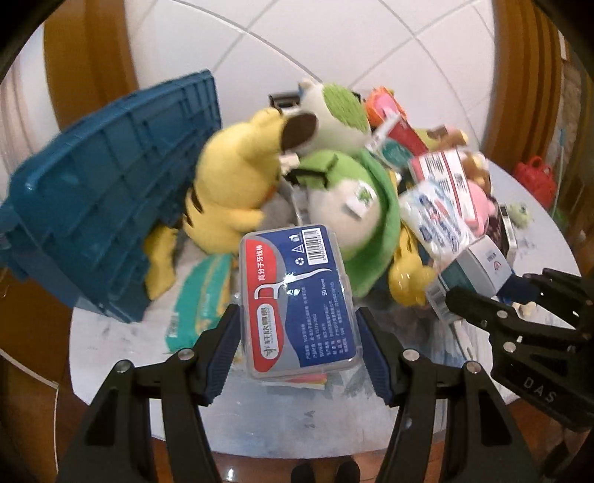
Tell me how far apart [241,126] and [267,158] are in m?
0.07

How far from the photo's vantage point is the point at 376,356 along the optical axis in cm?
7.9

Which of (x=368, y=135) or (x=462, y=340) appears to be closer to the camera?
(x=462, y=340)

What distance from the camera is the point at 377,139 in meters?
0.27

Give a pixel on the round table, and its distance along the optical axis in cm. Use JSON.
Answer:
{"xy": [260, 420], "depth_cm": 21.5}

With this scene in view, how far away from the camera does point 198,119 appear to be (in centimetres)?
40.3

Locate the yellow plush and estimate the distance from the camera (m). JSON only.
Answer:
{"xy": [230, 186], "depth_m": 0.278}

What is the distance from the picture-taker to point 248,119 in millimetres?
738

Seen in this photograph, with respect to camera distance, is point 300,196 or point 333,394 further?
point 300,196

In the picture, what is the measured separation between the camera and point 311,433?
202 mm

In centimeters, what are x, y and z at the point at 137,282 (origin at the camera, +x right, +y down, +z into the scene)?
(-22.3, 4.3, 26.2)

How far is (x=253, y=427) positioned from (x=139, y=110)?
1.455 feet

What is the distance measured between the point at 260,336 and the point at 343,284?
0.05 meters

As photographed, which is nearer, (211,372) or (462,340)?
(211,372)

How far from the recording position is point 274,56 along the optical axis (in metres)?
0.56

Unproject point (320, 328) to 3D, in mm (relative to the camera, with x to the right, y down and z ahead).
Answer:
(11, 35, 99)

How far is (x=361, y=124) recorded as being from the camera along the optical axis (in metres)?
0.30

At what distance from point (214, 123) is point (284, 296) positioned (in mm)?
556

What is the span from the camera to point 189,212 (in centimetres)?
32.5
